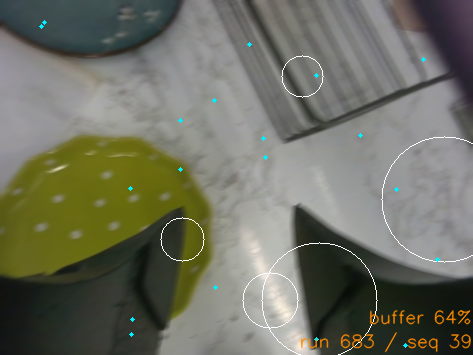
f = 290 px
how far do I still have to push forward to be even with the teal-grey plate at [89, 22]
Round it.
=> 10 in
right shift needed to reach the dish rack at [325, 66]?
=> yes
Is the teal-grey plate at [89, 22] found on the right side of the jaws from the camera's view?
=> no
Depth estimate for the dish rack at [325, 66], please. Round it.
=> 16 in
